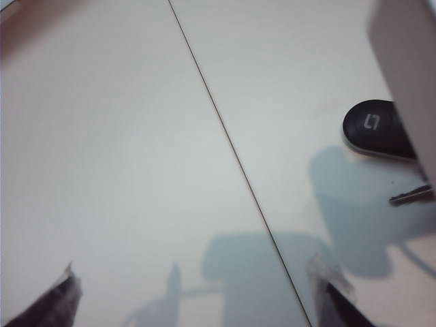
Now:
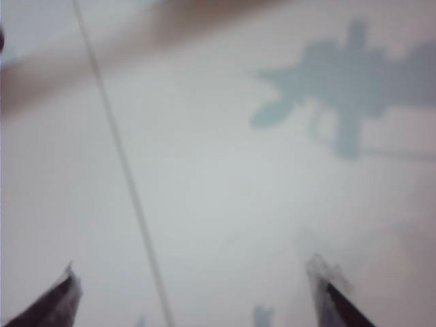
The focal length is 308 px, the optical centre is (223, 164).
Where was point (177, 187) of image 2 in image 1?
[248, 66]
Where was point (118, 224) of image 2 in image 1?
[186, 114]
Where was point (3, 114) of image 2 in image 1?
[62, 15]
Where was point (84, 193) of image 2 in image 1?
[148, 85]
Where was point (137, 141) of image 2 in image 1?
[199, 20]
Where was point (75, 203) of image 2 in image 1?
[142, 96]
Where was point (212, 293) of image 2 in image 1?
[297, 181]
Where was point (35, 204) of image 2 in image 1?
[103, 100]
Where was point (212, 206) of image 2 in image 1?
[293, 84]
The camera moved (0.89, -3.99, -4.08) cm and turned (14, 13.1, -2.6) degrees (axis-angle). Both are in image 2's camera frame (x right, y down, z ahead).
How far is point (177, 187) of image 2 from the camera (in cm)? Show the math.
Same point in image 1: (248, 66)
Lens distortion: small
Corrected for the turn = (248, 66) rotated by (-14, -13.1, 2.6) degrees = (180, 144)
Shift in y = 144 - 187 = -43 px
Pixels from centre = 144 - 164 = -20 px
Depth = (focal length * move down - pixels from centre * move ahead) / shift = (308 * (-3.99) - (-20) * (-4.08)) / (-43) = (-1228.92 - 81.6) / (-43) = -1310.52 / (-43) = 30.5 cm
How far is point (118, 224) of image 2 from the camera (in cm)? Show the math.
Same point in image 1: (186, 114)
Lens distortion: small
Corrected for the turn = (186, 114) rotated by (-14, -13.1, 2.6) degrees = (112, 186)
Shift in y = 186 - 224 = -38 px
Pixels from centre = 186 - 164 = 22 px
Depth = (focal length * move down - pixels from centre * move ahead) / shift = (308 * (-3.99) - 22 * (-4.08)) / (-38) = (-1228.92 - (-89.76)) / (-38) = -1139.16 / (-38) = 30.0 cm
